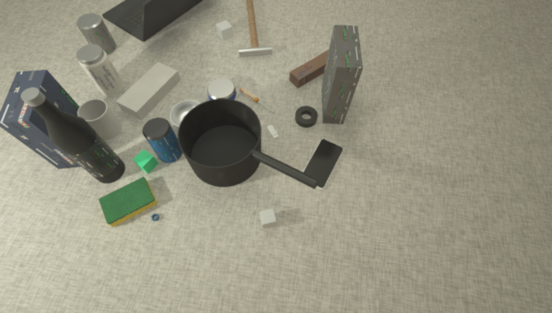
The camera sees the block located at (268, 218) at a depth of 27.4 inches.
The depth at the can located at (96, 32) is 36.2 inches.
Along the camera's viewing axis, the pot located at (228, 144) is 32.6 inches out.
